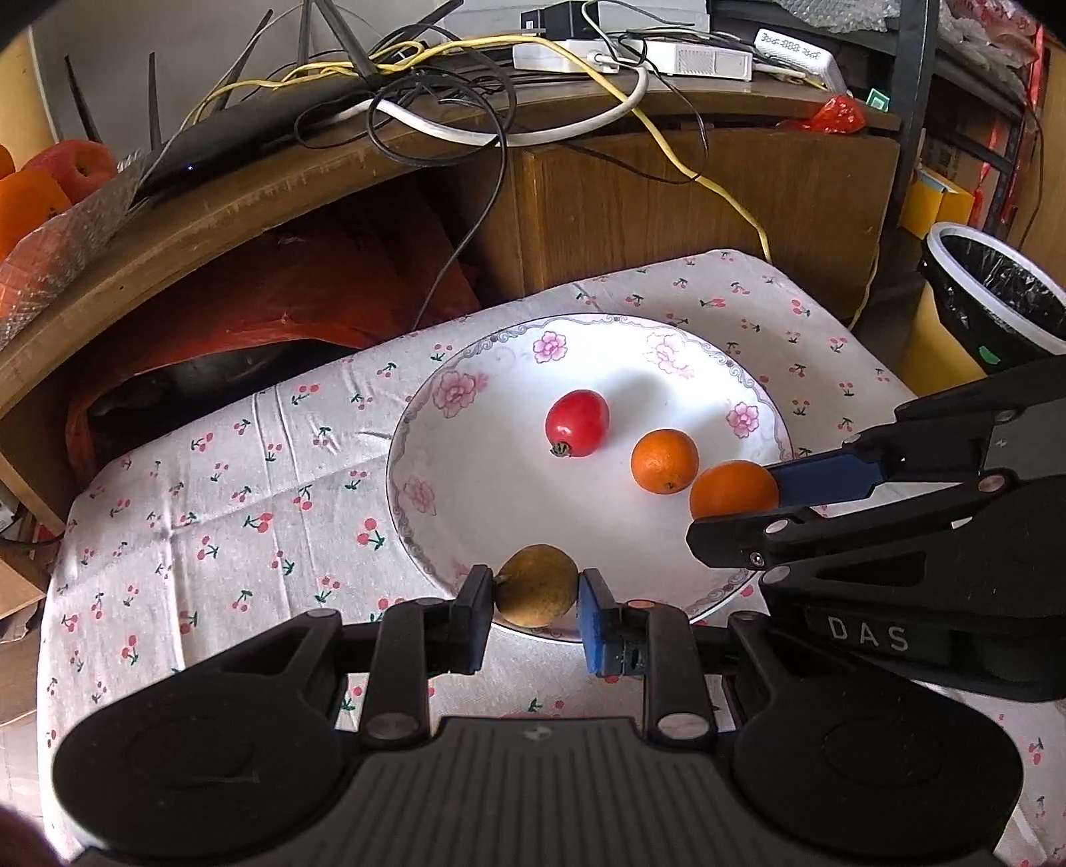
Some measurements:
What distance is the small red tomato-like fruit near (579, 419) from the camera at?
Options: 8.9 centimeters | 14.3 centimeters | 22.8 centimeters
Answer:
22.8 centimeters
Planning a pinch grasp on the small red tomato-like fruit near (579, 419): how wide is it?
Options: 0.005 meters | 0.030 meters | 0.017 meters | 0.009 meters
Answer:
0.030 meters
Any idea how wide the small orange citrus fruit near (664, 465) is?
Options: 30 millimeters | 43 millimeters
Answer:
30 millimeters
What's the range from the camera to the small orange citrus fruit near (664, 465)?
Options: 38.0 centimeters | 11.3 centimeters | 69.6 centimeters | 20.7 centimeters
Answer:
20.7 centimeters
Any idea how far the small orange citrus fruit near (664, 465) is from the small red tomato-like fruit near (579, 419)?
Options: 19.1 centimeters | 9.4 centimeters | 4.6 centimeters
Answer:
4.6 centimeters
